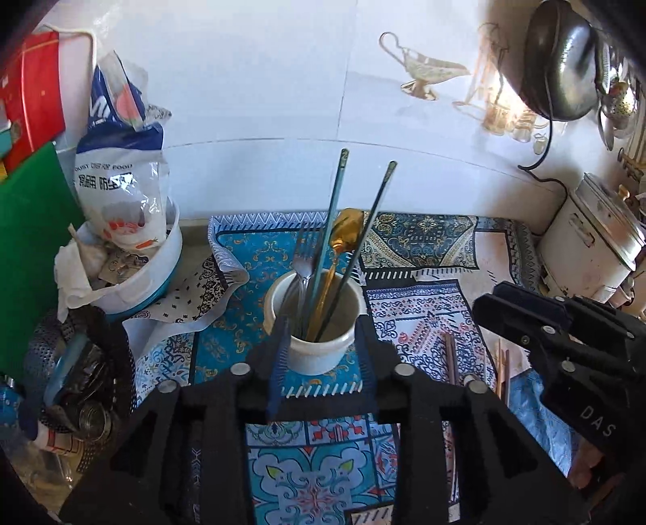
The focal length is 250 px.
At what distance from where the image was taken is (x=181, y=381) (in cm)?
23.2

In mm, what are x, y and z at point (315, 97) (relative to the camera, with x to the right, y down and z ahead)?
(-10, -195, 251)

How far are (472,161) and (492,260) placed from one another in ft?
0.705

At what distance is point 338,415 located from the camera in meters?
0.233

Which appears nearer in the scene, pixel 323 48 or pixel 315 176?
pixel 323 48

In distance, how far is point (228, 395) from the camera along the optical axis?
0.066 m

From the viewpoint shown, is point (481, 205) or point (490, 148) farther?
point (481, 205)

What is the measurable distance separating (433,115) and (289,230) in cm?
27.4

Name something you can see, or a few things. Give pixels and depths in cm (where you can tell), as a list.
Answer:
- green board (28, 258)
- white cooker (594, 238)
- food bag (121, 178): 17.5 cm
- white bowl (161, 267): 24.0 cm
- hanging wok (559, 64)

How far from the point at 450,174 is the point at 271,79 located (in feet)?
0.981

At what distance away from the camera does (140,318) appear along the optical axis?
0.217 meters

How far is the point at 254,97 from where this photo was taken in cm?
24.1

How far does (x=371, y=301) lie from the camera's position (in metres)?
0.343

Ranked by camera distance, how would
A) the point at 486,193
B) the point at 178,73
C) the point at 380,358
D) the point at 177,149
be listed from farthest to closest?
the point at 486,193
the point at 177,149
the point at 178,73
the point at 380,358

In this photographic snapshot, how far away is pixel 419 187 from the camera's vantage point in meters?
0.363

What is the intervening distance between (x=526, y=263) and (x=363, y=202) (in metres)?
0.388

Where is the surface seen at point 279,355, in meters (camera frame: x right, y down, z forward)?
(-0.017, 0.038, 0.092)

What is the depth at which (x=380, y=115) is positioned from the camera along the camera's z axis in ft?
0.898
